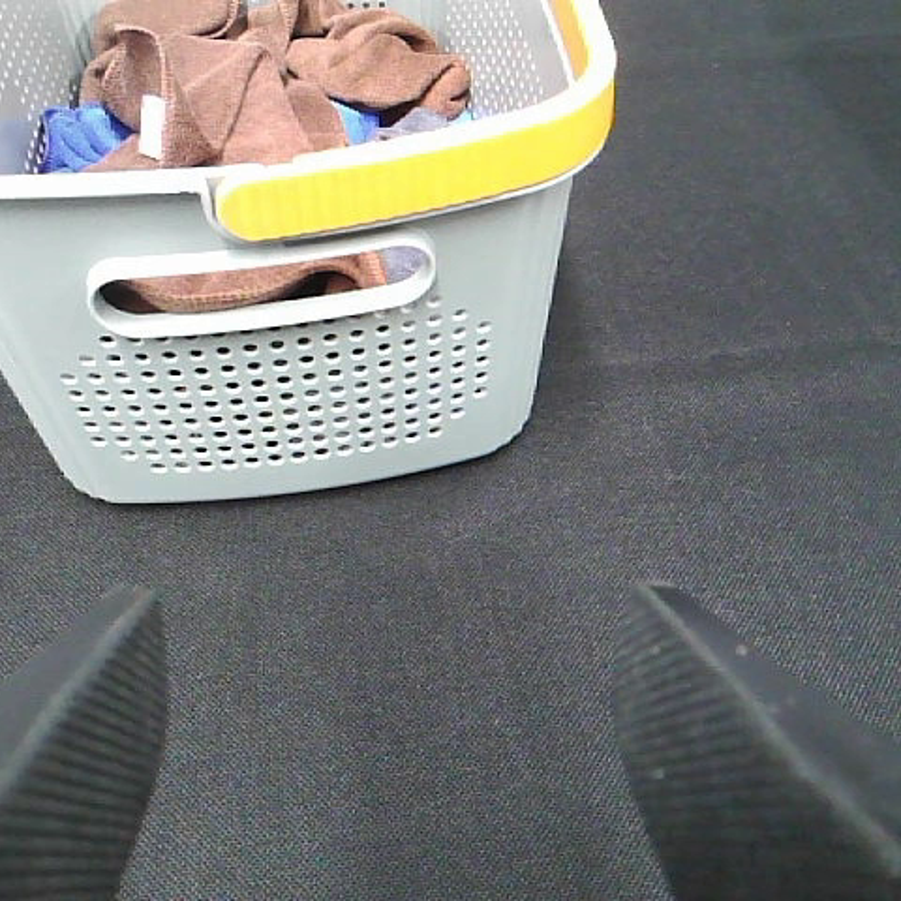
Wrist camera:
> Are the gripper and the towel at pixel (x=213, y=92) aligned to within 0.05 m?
no
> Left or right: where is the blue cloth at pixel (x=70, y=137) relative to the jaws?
left
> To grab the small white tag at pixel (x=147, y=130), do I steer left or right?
left
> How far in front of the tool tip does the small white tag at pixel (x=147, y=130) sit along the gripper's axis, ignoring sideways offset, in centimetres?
36.4 cm
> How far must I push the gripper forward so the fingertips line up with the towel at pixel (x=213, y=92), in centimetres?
40.5 cm
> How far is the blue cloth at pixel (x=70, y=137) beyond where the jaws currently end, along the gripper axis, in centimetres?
41.5 cm
